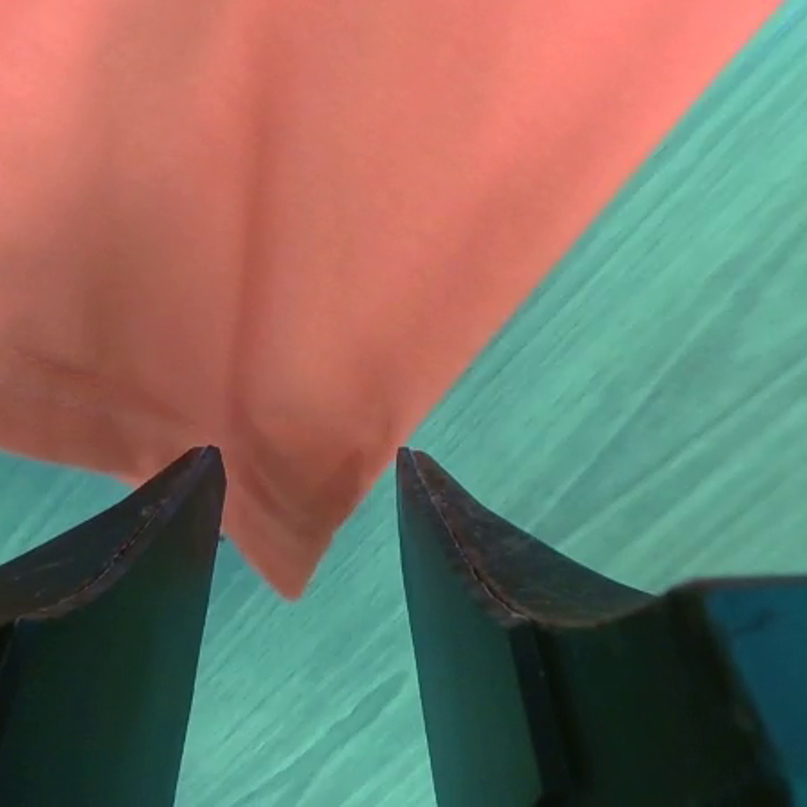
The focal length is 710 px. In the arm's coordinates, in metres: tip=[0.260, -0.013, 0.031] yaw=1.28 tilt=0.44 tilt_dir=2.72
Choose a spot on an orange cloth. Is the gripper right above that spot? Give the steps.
Orange cloth: pixel (126, 204)
Where the gripper would land: (304, 421)
Gap right in the image ≈ -0.034 m
Gap up in the image ≈ 0.052 m
Image right, in the arm's axes = (cos(yaw), sin(yaw)) = (cos(1.28), sin(1.28)) = (0.287, 0.958)
Image up, in the arm's axes = (-sin(yaw), cos(yaw)) = (-0.958, 0.287)
Move = gap right * image right + gap up * image up = -0.034 * (0.287, 0.958) + 0.052 * (-0.958, 0.287) = (-0.060, -0.018) m
New position = tip + move = (0.260, -0.013) + (-0.060, -0.018) = (0.200, -0.031) m
Distance to move = sqrt((-0.060)^2 + (-0.018)^2) = 0.063 m
Lined up (within 0.02 m)? 0.063 >= 0.02, so no
